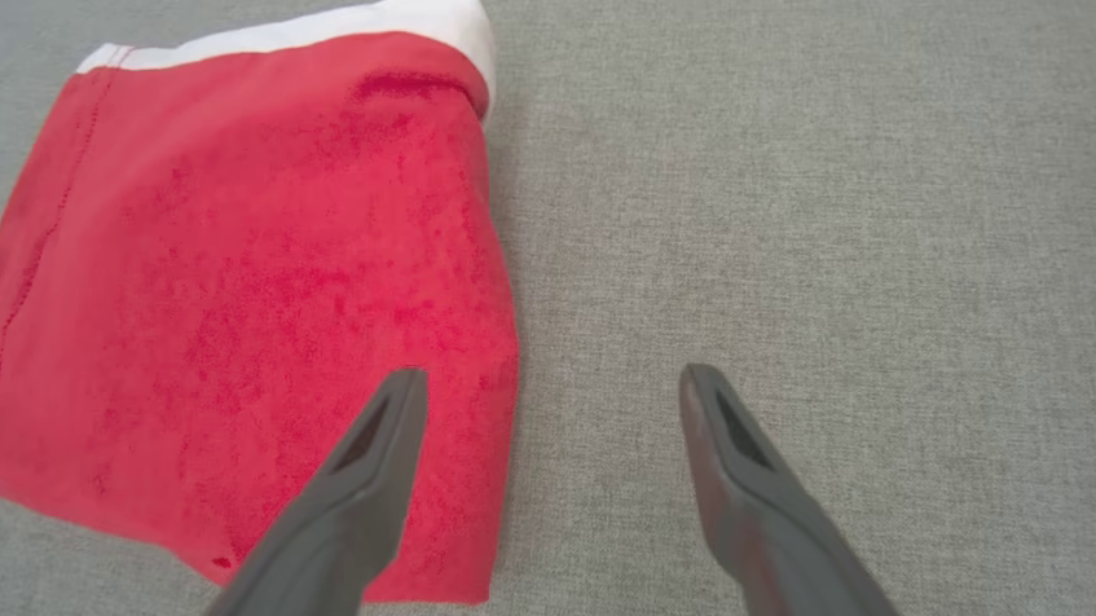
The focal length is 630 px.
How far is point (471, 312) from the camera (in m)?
0.19
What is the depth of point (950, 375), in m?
0.19
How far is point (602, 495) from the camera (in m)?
0.19
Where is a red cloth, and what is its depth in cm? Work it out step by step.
Location: (246, 256)
Endpoints: (189, 565), (254, 29)
Size in the image = √((254 − 189)² + (565 − 29)²) = 540 px
Real size ≈ 16.5 cm
Depth = focal length × real size / size in the image = 630 × 16.5 / 540 = 19.2 cm
